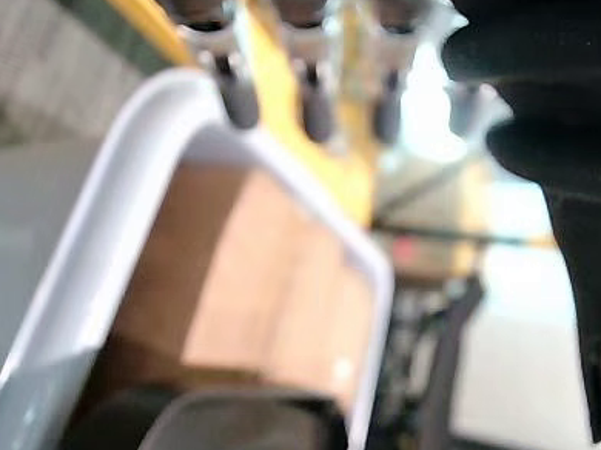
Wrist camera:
range the surface at x=546, y=36 to the surface at x=284, y=284 ... 25.5 cm
the surface at x=284, y=284 depth ... 29.5 cm
the surface at x=259, y=225 depth estimate ... 26.1 cm
